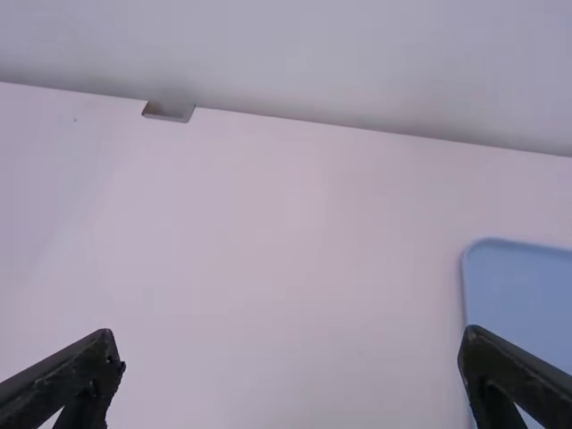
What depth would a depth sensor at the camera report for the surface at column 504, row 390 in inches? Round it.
Close to 3 inches.
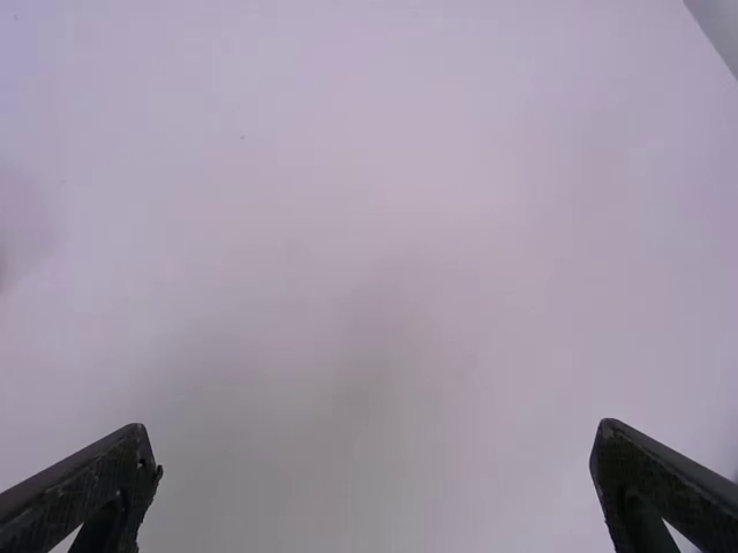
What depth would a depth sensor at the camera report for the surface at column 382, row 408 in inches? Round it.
Close to 8 inches.
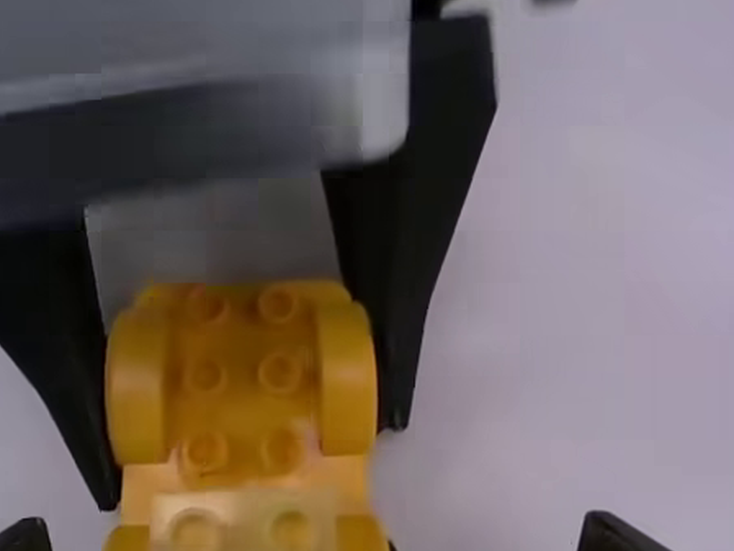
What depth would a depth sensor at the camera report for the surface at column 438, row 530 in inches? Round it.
Close to 6 inches.
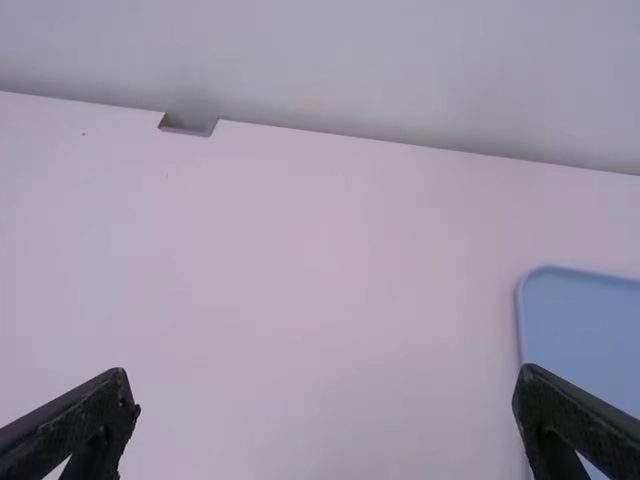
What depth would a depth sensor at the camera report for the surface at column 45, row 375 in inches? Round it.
Close to 12 inches.
